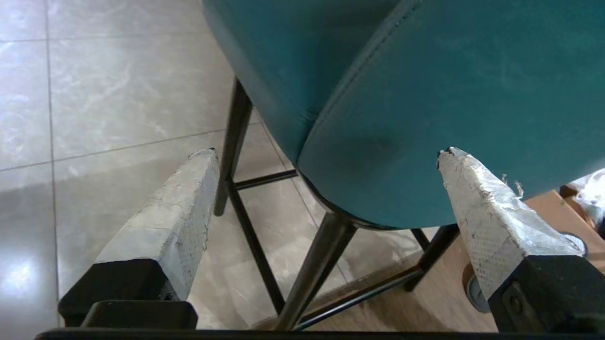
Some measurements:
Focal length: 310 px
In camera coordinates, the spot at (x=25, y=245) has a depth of 0.68m.
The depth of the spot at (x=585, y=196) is 0.80m.
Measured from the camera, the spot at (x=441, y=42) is 0.13m away.
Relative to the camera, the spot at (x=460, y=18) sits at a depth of 0.12m.
